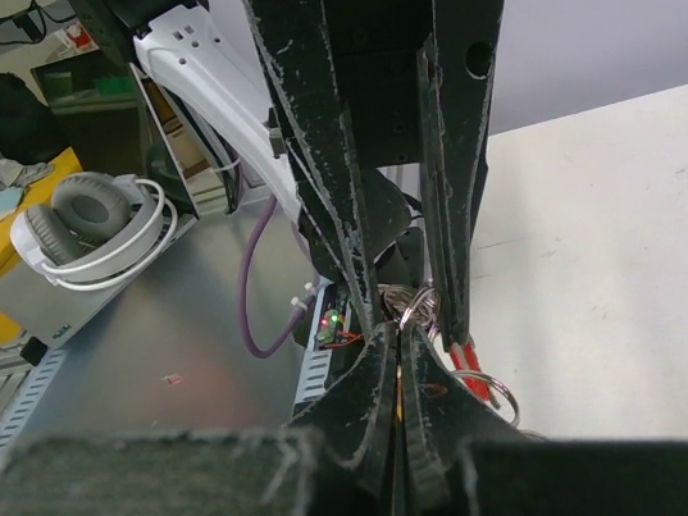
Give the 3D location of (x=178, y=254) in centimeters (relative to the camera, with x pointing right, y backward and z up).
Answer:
(-21.8, -77.1, 0.5)

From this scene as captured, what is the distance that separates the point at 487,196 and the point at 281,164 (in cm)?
24.6

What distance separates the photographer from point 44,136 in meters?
2.784

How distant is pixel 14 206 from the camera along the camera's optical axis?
2.514m

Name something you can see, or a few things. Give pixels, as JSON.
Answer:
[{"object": "red key", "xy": [469, 362]}]

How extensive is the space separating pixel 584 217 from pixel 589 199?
2.7 cm

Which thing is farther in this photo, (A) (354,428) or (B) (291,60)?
(B) (291,60)

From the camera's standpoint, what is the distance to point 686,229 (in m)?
0.454

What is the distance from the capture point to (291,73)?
0.141 metres

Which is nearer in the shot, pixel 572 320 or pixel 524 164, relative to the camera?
pixel 572 320

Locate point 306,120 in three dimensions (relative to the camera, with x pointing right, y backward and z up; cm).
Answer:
(-0.9, -14.5, 3.5)

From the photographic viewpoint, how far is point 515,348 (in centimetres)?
43.8

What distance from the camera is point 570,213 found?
20.81 inches

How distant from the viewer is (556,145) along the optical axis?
2.035 feet

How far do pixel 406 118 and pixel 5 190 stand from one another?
2.890m

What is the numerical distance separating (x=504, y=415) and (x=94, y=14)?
0.439 metres

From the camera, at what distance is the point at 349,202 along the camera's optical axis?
149mm

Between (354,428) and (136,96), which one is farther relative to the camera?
(136,96)
